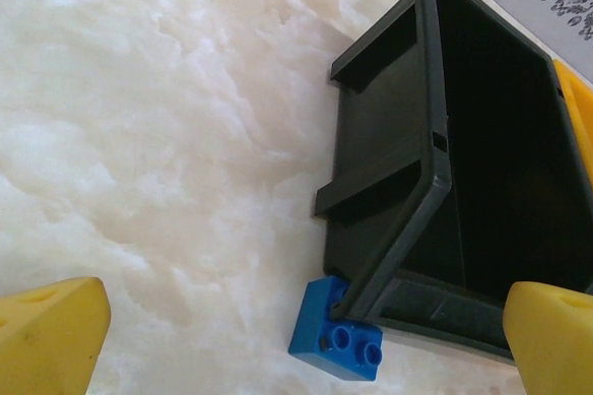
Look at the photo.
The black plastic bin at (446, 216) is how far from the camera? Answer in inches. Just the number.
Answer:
10.0
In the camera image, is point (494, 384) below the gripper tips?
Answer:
yes
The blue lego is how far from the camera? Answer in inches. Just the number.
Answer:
6.0
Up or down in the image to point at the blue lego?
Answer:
down
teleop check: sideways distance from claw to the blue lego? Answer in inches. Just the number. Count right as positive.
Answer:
0.6
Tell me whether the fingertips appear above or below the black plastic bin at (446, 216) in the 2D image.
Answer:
below
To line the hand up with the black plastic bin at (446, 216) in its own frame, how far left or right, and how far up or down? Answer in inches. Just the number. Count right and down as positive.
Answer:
[3.5, 3.0]
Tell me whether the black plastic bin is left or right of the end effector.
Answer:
right
